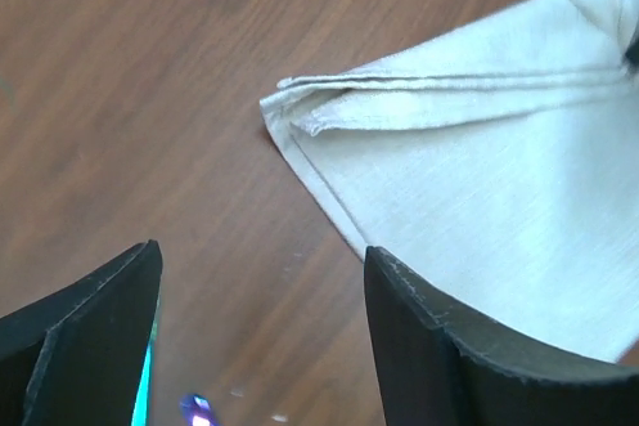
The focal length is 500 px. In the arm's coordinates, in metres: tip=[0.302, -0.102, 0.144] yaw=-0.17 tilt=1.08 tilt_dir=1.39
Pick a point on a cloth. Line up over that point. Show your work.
Cloth: pixel (502, 152)
Where the gripper would land: (263, 275)
Error right in the image ~ 0.139 m
Error up in the image ~ 0.073 m
Image right, in the arm's axes = (cos(yaw), sin(yaw)) = (cos(-0.17), sin(-0.17)) = (0.986, -0.169)
Image up, in the arm's axes = (-sin(yaw), cos(yaw)) = (0.169, 0.986)
Move = error right * image right + error up * image up = 0.139 * (0.986, -0.169) + 0.073 * (0.169, 0.986) = (0.149, 0.048) m
Target = tip + move = (0.302, -0.102) + (0.149, 0.048) = (0.451, -0.054) m
Distance to move = sqrt(0.149**2 + 0.048**2) = 0.157 m
Lined up to begin with (within 0.02 m)? 0.157 >= 0.02, so no
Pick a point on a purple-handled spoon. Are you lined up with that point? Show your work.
Purple-handled spoon: pixel (196, 408)
Where the gripper would land: (263, 275)
Error right in the image ~ -0.035 m
Error up in the image ~ -0.069 m
Image right, in the arm's axes = (cos(yaw), sin(yaw)) = (cos(-0.17), sin(-0.17)) = (0.986, -0.169)
Image up, in the arm's axes = (-sin(yaw), cos(yaw)) = (0.169, 0.986)
Move = error right * image right + error up * image up = -0.035 * (0.986, -0.169) + (-0.069) * (0.169, 0.986) = (-0.046, -0.062) m
Target = tip + move = (0.302, -0.102) + (-0.046, -0.062) = (0.256, -0.164) m
Distance to move = sqrt((-0.046)**2 + (-0.062)**2) = 0.077 m
Lined up (within 0.02 m)? 0.077 >= 0.02, so no
